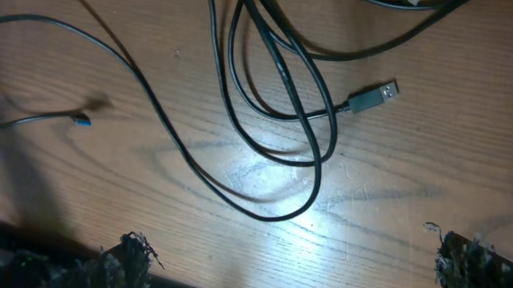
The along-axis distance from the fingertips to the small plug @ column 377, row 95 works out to 170 mm.
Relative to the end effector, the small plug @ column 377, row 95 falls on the right.
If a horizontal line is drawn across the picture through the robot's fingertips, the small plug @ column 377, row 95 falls above it.
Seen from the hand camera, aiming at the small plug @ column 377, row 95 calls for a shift up.
